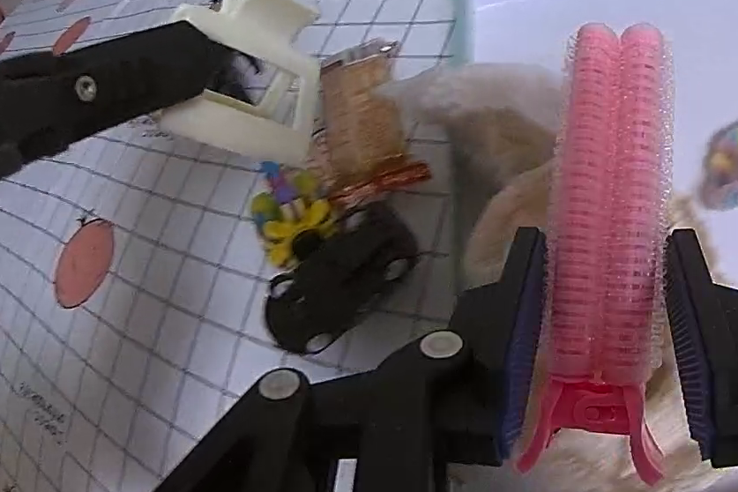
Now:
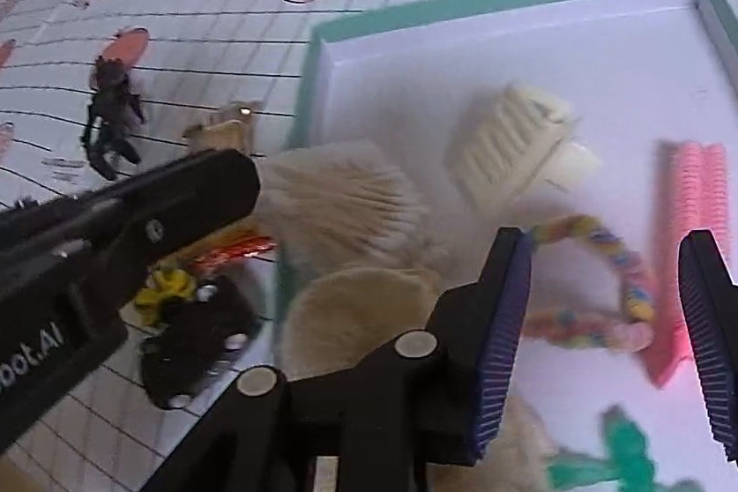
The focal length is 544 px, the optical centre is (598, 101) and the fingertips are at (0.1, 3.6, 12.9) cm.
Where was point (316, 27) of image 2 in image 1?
out of view
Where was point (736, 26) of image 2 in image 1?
out of view
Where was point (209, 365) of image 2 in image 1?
[357, 301]
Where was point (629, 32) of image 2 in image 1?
out of view
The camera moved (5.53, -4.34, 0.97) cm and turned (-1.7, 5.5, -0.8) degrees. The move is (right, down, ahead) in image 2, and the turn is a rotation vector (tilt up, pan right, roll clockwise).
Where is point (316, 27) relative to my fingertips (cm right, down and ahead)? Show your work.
In image 1: out of view, so can't triangulate
Estimated depth ≈ 27.4 cm
Right of the camera ≈ -15.9 cm
Down from the camera ≈ -4.1 cm
From the fingertips = (right, down, depth) − fingertips = (-15.9, -4.1, 27.4) − (0.1, 3.6, 12.9) = (-16.0, -7.7, 14.5) cm
Between the fingers? no
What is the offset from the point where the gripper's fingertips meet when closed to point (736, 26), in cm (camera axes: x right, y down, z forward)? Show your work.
In image 1: out of view, so can't triangulate
Estimated depth ≈ 27.2 cm
Right of the camera ≈ 7.1 cm
Down from the camera ≈ -3.8 cm
From the fingertips = (right, down, depth) − fingertips = (7.1, -3.8, 27.2) − (0.1, 3.6, 12.9) = (7.0, -7.4, 14.3) cm
Between the fingers? no
